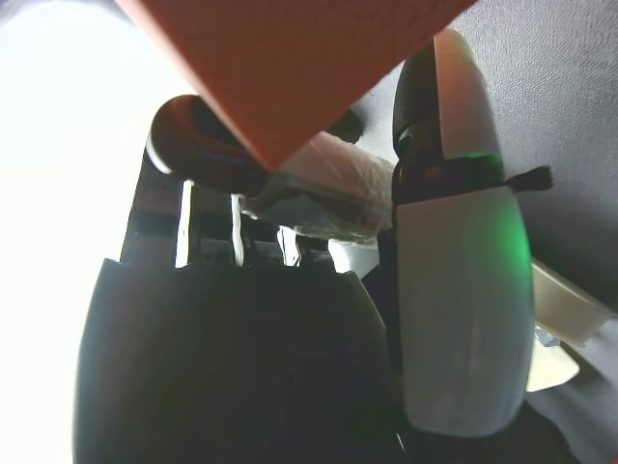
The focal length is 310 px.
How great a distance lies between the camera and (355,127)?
10.32 inches
